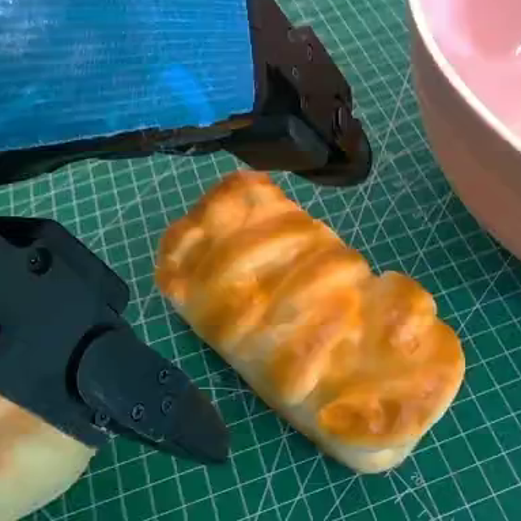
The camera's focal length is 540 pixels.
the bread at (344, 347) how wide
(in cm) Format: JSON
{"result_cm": 5.7}

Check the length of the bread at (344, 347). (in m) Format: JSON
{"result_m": 0.105}

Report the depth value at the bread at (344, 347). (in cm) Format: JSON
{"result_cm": 16.2}

